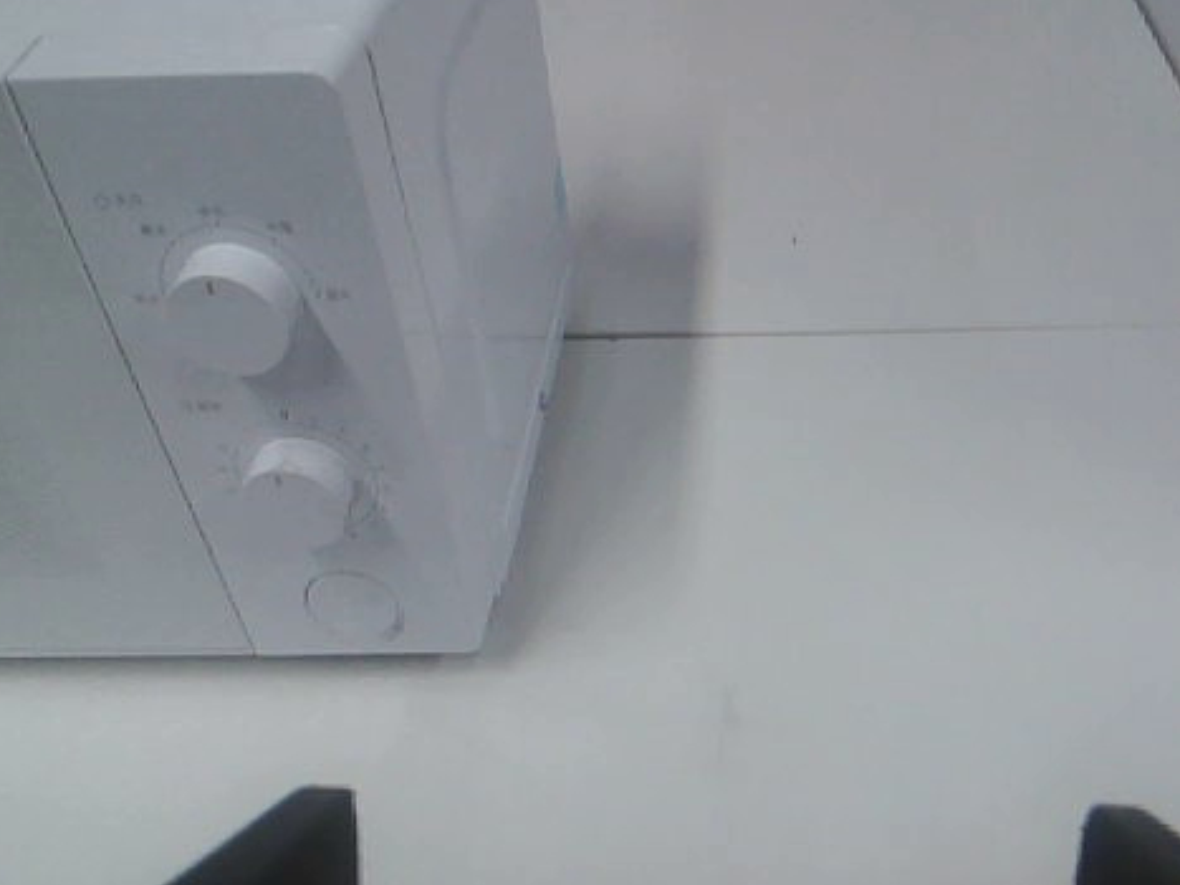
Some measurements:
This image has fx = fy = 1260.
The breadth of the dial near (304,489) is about 1.6 in.
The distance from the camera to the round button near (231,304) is 14.8 in.
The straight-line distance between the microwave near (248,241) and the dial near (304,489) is 3.3 in.
